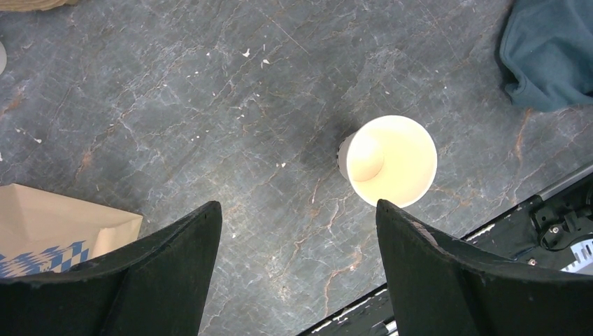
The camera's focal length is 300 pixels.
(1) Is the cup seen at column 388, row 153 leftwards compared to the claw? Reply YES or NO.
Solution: NO
